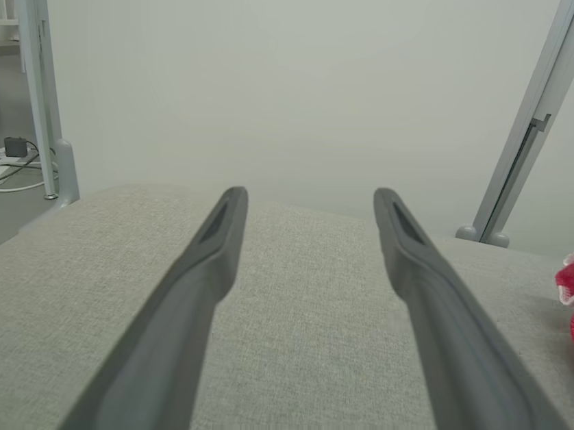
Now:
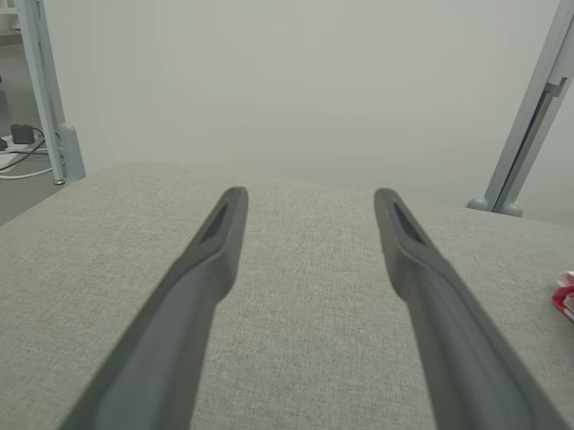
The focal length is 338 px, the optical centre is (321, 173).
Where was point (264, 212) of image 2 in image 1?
[261, 238]
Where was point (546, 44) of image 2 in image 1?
[531, 82]
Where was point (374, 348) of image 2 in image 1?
[367, 377]
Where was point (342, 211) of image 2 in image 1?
[337, 239]
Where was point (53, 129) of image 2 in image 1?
[48, 144]
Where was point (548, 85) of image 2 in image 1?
[533, 120]
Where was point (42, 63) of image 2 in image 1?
[43, 79]
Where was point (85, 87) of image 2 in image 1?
[84, 105]
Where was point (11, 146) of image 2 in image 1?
[3, 159]
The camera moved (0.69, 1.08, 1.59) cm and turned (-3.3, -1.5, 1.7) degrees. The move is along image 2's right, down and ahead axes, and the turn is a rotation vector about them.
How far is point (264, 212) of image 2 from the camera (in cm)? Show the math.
Same point in image 1: (261, 238)
Lens distortion: small
Corrected for the turn = (261, 238) rotated by (3.3, 1.5, -1.7) degrees = (272, 219)
Disparity in x = 272 - 264 = 8 px, too small to triangulate
Estimated depth ~ 35.9 cm
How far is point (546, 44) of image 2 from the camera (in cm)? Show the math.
Same point in image 1: (531, 82)
Lens distortion: small
Corrected for the turn = (531, 82) rotated by (3.3, 1.5, -1.7) degrees = (544, 52)
Disparity in y = 52 - 44 = 8 px, too small to triangulate
Estimated depth ~ 57.5 cm
